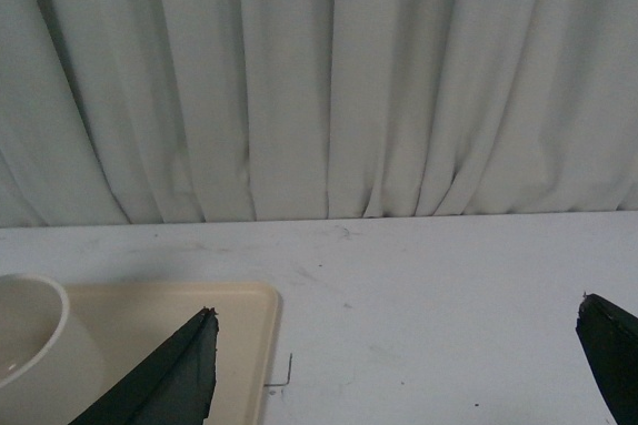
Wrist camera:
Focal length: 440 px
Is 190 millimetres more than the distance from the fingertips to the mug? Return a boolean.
False
